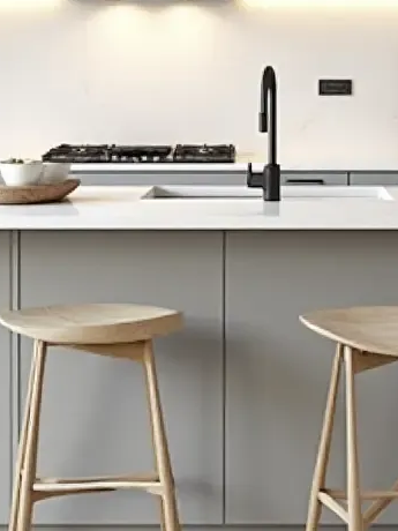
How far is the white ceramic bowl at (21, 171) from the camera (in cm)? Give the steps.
Edges: (0, 172), (43, 172)
Physical size ≈ 11.9 cm
Apparent size = 43 - 0 = 43 px
Focal length ≈ 1490 px
Distance from the camera = focal length * physical size / apparent size = 1490 * 11.9 / 43 = 412.3 cm
